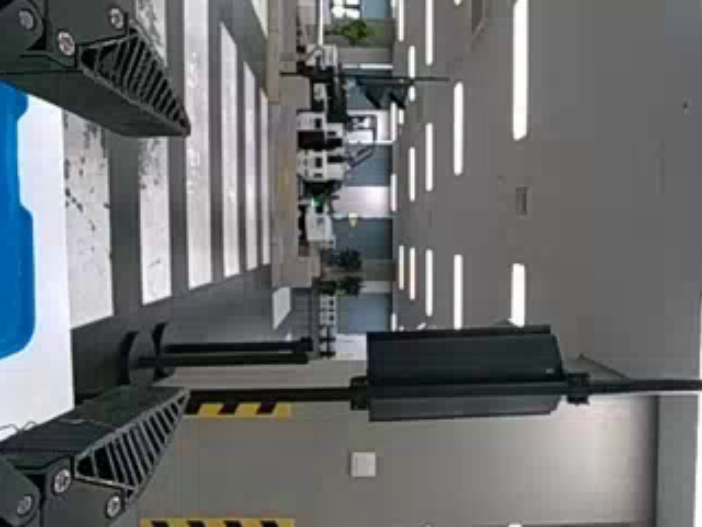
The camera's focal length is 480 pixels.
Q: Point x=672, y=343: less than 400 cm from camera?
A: Yes.
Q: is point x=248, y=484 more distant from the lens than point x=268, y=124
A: No.
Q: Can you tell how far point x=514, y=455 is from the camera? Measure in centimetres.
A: 246 cm.
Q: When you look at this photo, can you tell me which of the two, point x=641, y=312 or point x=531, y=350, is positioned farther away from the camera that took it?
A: Point x=641, y=312.
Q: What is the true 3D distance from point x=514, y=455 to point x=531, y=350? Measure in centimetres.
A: 99 cm.
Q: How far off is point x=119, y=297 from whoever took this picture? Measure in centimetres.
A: 230 cm.
